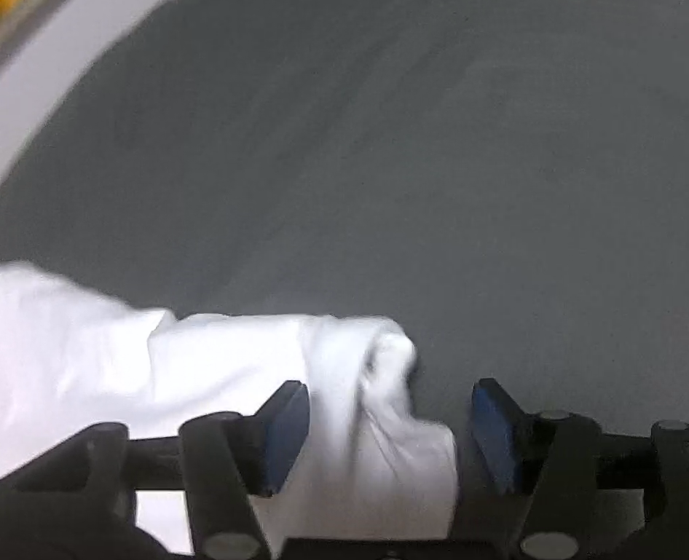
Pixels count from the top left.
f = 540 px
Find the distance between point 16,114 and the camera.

60.9 cm

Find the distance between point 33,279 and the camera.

34.9 cm

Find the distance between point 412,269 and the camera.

21.6 cm

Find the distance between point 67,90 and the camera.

65.5 cm

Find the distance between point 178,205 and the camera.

32.8 cm

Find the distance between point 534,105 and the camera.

23.3 cm

